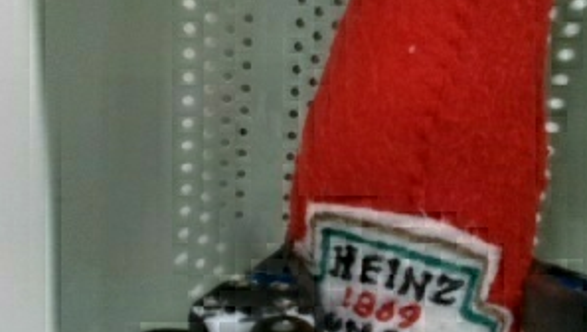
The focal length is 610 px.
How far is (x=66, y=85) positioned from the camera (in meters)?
0.197

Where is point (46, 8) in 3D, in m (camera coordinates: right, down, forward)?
(-0.079, -0.051, 0.195)

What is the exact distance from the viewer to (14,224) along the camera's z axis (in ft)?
0.655

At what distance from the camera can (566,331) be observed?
0.437 feet

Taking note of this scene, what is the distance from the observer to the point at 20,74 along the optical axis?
19.6 centimetres

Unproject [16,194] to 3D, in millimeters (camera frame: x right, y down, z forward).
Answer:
(-91, 9, 199)

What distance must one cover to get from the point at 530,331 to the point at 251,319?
79 mm

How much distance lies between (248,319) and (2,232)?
0.401ft

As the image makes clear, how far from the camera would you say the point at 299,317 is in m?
0.115

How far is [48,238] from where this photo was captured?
0.660 feet

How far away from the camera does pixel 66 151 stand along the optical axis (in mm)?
199

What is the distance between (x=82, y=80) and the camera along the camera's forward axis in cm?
19.7

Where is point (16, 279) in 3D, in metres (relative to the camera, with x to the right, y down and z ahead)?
(-0.091, 0.037, 0.200)

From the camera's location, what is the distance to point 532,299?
15.1 centimetres

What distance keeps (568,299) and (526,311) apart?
0.023m
